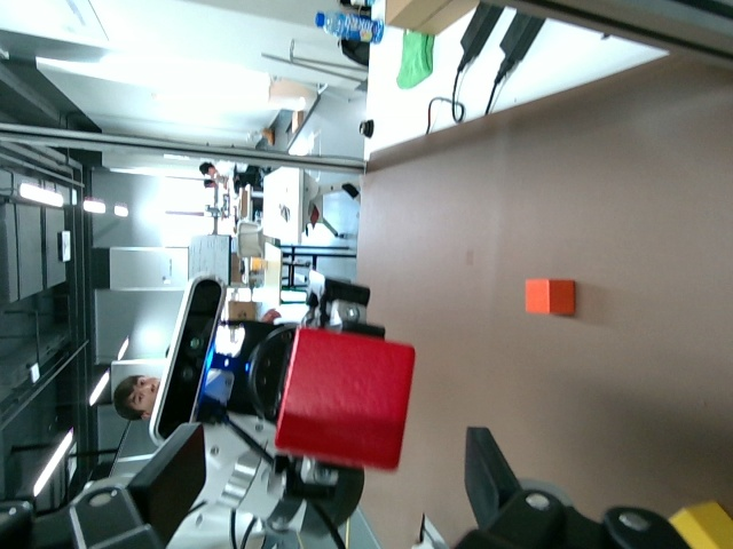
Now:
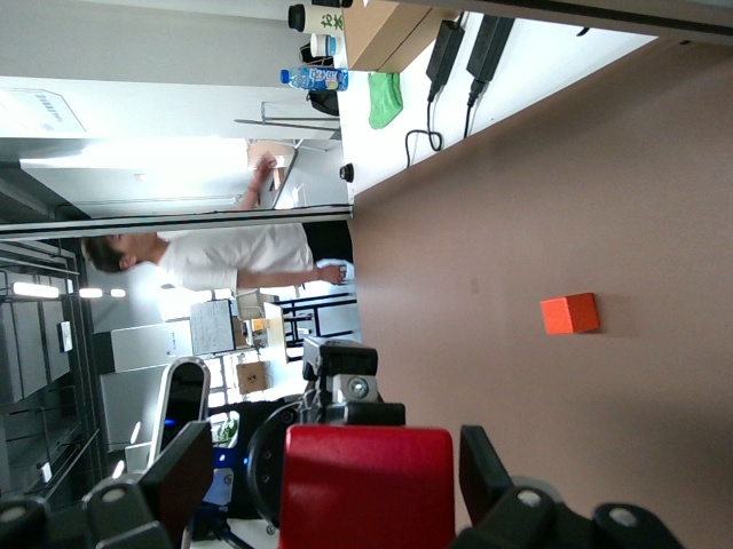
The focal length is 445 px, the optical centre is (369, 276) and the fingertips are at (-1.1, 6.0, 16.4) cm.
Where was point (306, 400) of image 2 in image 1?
[305, 323]
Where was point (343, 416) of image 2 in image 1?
[338, 329]
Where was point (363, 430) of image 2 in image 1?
[352, 339]
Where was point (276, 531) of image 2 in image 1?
[266, 426]
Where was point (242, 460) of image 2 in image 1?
[244, 366]
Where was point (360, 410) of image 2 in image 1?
[352, 326]
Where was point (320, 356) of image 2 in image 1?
[324, 287]
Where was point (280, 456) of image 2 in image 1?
[278, 364]
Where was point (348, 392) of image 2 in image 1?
[343, 314]
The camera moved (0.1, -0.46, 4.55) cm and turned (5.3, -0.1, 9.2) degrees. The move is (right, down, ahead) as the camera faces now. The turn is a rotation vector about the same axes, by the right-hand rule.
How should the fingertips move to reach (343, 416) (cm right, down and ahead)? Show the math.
Same point in image 1: (338, 329)
Lens distortion: small
Without the rotation = (338, 329) rotated by (-5.3, 0.1, -9.2) degrees = (351, 375)
Parallax in y = 375 - 416 = -41 px
Pixels from centre = 375 - 276 = 99 px
Depth = (focal length * move down - pixels from centre * move ahead) / parallax = (445 * (-0.46) - 99 * 4.55) / (-41) = (-204.7 - 450.45) / (-41) = -655.15 / (-41) = 16.0 cm
Right of the camera = (x - centre x) * depth / focal length = (343 - 369) * 16.0 / 445 = -0.9 cm
Down from the camera = (y - centre y) * depth / focal length = (416 - 276) * 16.0 / 445 = 5.0 cm
Offset = (right, down, depth) - fingertips = (-0.9, 5.0, 16.0) - (-1.1, 6.0, 16.4) = (0.2, -1.0, -0.4) cm
Would the fingertips close on that exact spot? yes
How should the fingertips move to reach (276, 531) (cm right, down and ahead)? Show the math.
Same point in image 1: (266, 426)
Lens distortion: small
Without the rotation = (266, 426) rotated by (-5.3, 0.1, -9.2) degrees = (293, 489)
Parallax in y = 489 - 531 = -42 px
Pixels from centre = 489 - 276 = 213 px
Depth = (focal length * move down - pixels from centre * move ahead) / parallax = (445 * (-0.46) - 213 * 4.55) / (-42) = (-204.7 - 969.15) / (-42) = -1173.85 / (-42) = 27.9 cm
Right of the camera ~ -5.9 cm
Down from the camera ~ 16.2 cm
Offset = (right, down, depth) - fingertips = (-5.9, 16.2, 27.9) - (-1.1, 6.0, 16.4) = (-4.8, 10.2, 11.5) cm
Would the fingertips close on that exact spot? no
